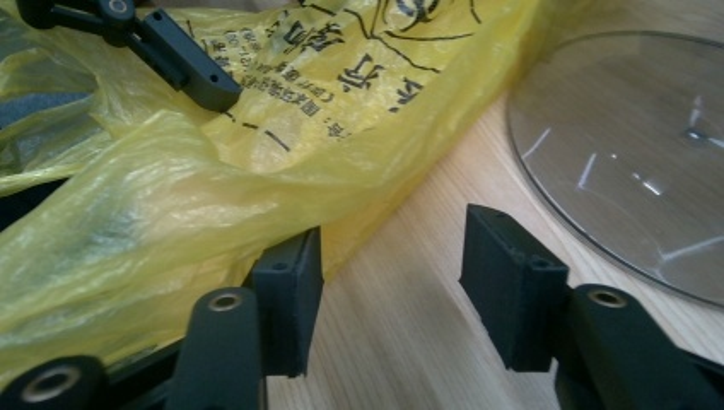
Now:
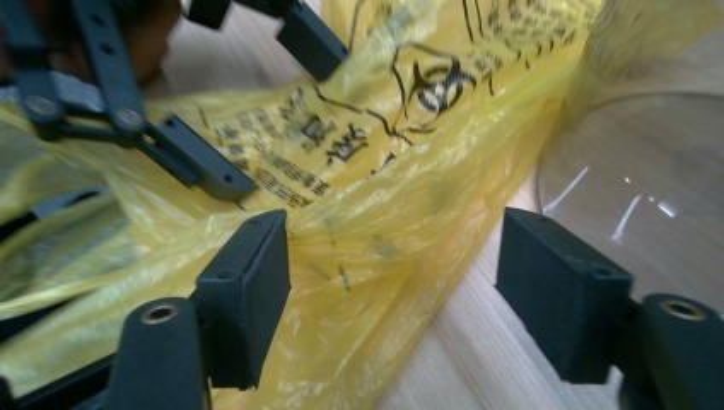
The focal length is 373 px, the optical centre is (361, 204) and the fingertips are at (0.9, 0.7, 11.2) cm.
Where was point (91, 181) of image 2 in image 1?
[76, 85]
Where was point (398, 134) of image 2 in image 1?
[376, 36]
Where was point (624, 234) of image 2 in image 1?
[587, 182]
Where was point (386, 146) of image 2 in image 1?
[363, 47]
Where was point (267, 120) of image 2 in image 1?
[253, 38]
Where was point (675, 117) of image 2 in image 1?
[647, 56]
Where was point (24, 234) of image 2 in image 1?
[10, 130]
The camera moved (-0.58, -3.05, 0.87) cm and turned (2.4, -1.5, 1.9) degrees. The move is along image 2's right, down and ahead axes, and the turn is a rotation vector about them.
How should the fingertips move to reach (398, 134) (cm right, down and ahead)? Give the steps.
Match in image 1: (376, 36)
Lens distortion: small
Without the rotation = (376, 36) rotated by (-2.4, 1.5, -1.9) degrees = (380, 54)
Parallax in y = 54 - 134 = -80 px
Pixels from centre = 54 - 204 = -150 px
Depth = (focal length × move down - pixels from centre × move ahead) / parallax = (373 × (-3.05) - (-150) × 0.87) / (-80) = (-1137.65 - (-130.5)) / (-80) = -1007.15 / (-80) = 12.6 cm
Right of the camera = (x - centre x) × depth / focal length = (398 - 361) × 12.6 / 373 = 1.2 cm
Down from the camera = (y - centre y) × depth / focal length = (134 - 204) × 12.6 / 373 = -2.4 cm
Offset = (right, down, depth) - fingertips = (1.2, -2.4, 12.6) - (0.9, 0.7, 11.2) = (0.3, -3.1, 1.4) cm
Would closing now pinch that exact spot? no
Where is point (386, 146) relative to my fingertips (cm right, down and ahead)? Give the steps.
Match in image 1: (363, 47)
Lens distortion: small
Without the rotation = (363, 47) rotated by (-2.4, 1.5, -1.9) degrees = (368, 65)
Parallax in y = 65 - 146 = -81 px
Pixels from centre = 65 - 204 = -139 px
Depth = (focal length × move down - pixels from centre × move ahead) / parallax = (373 × (-3.05) - (-139) × 0.87) / (-81) = (-1137.65 - (-120.93)) / (-81) = -1016.72 / (-81) = 12.6 cm
Right of the camera = (x - centre x) × depth / focal length = (386 - 361) × 12.6 / 373 = 0.8 cm
Down from the camera = (y - centre y) × depth / focal length = (146 - 204) × 12.6 / 373 = -2.0 cm
Offset = (right, down, depth) - fingertips = (0.8, -2.0, 12.6) - (0.9, 0.7, 11.2) = (-0.1, -2.7, 1.4) cm
Would closing now pinch that exact spot? no
